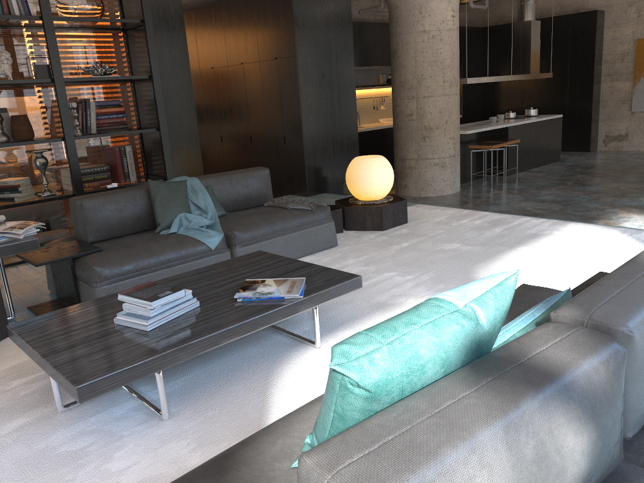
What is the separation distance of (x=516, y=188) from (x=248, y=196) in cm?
578

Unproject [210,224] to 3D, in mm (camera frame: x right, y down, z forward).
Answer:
(-827, -128, 4131)

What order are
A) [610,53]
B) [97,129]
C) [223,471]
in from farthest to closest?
[610,53]
[97,129]
[223,471]

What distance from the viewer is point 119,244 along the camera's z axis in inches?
148

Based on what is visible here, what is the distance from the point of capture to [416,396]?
1.10 metres

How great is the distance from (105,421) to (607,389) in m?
1.92

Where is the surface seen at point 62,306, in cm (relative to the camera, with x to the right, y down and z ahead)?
(-174, 44, 373)

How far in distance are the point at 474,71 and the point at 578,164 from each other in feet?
13.5

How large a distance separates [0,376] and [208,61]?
243 inches

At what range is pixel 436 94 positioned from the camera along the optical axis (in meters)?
8.55

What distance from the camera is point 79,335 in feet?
8.01

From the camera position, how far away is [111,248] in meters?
3.68

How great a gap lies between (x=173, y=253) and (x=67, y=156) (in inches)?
81.4

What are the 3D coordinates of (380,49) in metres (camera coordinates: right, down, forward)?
(1.21, -3.95, 11.46)

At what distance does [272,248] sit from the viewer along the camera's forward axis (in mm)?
4241

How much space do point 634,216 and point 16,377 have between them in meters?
6.75

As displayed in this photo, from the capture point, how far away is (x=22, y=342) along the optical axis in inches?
96.4

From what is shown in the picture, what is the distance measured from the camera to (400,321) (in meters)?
1.20

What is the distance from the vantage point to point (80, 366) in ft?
7.04

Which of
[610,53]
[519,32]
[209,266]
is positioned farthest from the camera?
[610,53]

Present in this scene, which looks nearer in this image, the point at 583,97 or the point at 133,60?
the point at 133,60

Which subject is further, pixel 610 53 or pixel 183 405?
pixel 610 53

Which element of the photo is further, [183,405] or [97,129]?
[97,129]
